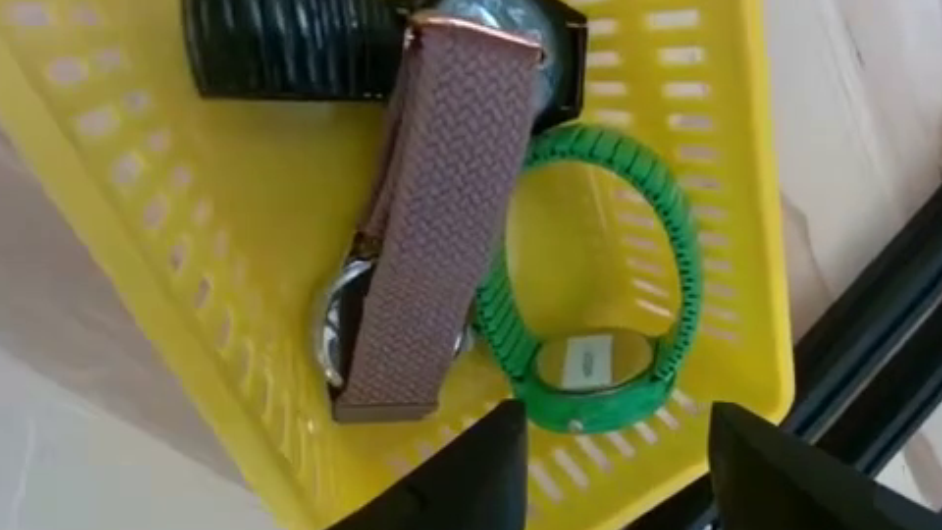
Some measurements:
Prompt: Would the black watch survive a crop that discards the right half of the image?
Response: yes

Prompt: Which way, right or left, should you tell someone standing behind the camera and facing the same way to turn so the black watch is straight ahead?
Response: left

